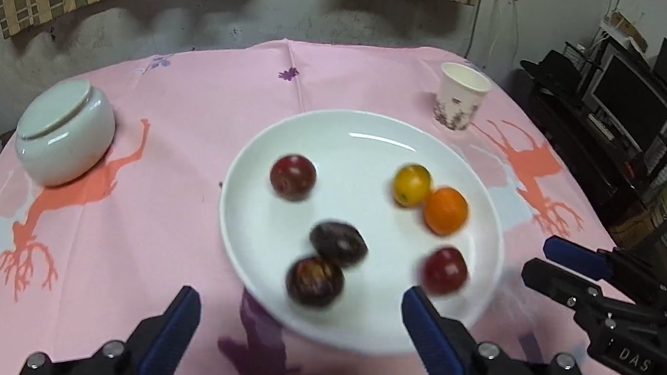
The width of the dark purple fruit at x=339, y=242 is 3 cm.
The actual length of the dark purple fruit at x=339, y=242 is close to 4 cm.
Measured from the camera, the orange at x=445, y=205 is 24 cm away.
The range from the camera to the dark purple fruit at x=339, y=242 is 22 cm.
